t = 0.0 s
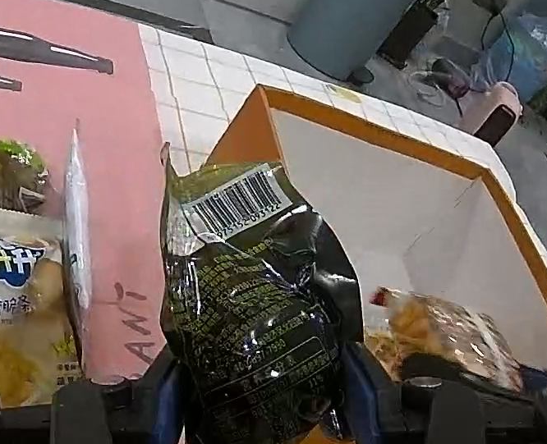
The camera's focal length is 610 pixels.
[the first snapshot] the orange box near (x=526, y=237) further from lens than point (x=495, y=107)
No.

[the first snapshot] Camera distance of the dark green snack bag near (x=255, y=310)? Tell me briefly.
Somewhere near 12.9 centimetres.

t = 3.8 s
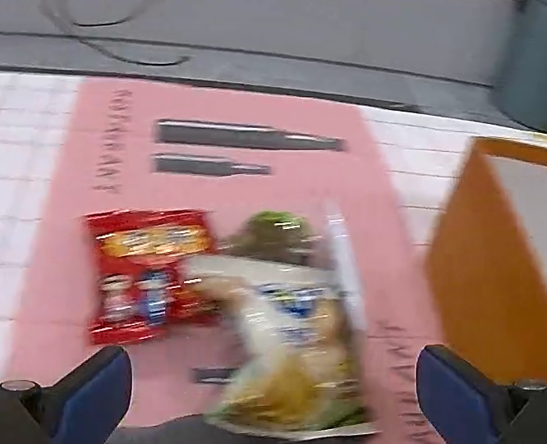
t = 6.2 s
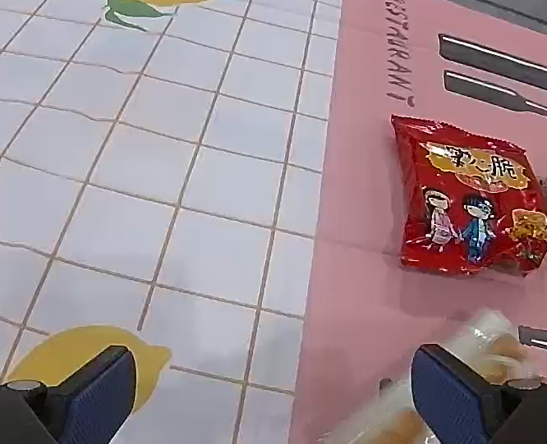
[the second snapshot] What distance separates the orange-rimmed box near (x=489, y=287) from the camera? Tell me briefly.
About 34.9 centimetres from the camera.

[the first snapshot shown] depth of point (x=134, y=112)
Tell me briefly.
Somewhere near 45.3 centimetres.

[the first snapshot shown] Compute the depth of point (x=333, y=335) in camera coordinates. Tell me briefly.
13.2 centimetres, roughly.

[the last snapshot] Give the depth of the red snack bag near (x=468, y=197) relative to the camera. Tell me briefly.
About 31.1 centimetres from the camera.

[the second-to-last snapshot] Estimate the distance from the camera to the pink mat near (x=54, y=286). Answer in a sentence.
It's 38.0 centimetres away.

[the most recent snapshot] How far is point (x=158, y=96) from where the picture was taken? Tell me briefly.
Looks like 35.6 centimetres.

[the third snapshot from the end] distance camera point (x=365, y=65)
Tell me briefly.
Maybe 185.9 centimetres.

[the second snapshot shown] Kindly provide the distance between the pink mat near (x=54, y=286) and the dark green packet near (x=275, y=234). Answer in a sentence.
That's roughly 14.8 centimetres.

